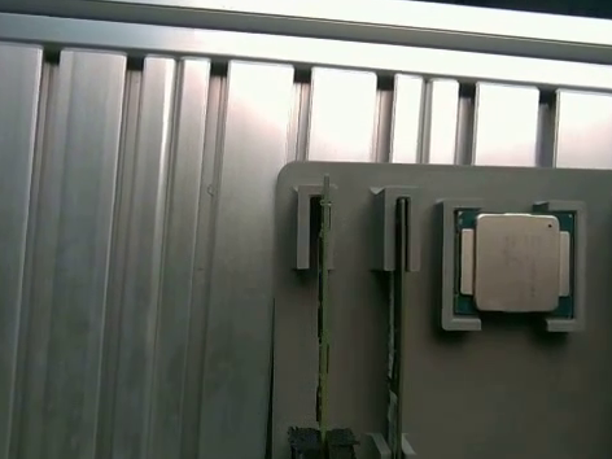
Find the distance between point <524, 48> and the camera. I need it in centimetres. 25.5 cm
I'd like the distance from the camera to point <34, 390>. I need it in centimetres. 23.0 cm
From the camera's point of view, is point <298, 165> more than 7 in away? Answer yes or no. yes
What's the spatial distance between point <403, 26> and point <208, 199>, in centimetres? 12.6 cm
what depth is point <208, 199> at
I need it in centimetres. 24.0 cm
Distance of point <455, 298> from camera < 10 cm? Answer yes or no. no
